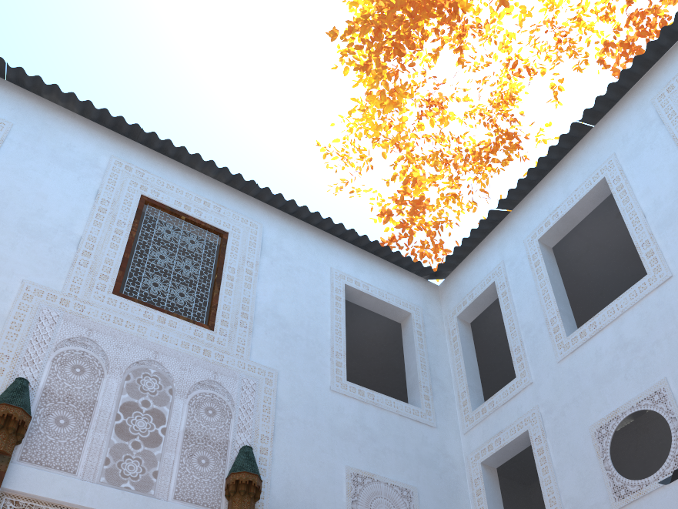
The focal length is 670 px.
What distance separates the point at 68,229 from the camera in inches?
167

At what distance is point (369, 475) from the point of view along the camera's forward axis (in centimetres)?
413

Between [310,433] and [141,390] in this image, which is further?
[310,433]

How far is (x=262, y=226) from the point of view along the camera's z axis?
5261mm

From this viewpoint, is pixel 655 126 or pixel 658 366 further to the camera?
pixel 655 126

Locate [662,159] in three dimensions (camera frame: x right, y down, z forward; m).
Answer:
(2.02, -0.59, 4.30)

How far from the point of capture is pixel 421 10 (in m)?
9.76

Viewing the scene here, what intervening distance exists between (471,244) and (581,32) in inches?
288

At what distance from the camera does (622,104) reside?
4897mm

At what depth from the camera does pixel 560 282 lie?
4.82m

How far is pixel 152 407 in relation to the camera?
12.0ft

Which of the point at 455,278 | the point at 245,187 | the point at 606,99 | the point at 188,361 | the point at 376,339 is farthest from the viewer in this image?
the point at 376,339

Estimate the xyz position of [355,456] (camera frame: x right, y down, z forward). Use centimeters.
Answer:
(11, 129, 419)

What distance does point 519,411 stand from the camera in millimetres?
4422

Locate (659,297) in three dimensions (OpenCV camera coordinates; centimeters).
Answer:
(183, 24, 382)

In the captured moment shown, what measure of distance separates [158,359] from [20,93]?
220 cm

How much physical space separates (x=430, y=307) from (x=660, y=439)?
3.42 metres

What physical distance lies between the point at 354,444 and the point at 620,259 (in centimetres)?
312

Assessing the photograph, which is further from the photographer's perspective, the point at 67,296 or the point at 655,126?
the point at 655,126

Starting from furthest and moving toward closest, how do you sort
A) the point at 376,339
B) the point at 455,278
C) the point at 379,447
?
1. the point at 376,339
2. the point at 455,278
3. the point at 379,447

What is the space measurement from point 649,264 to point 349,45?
651cm

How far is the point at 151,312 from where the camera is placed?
13.5ft

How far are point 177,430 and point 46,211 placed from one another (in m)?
1.62
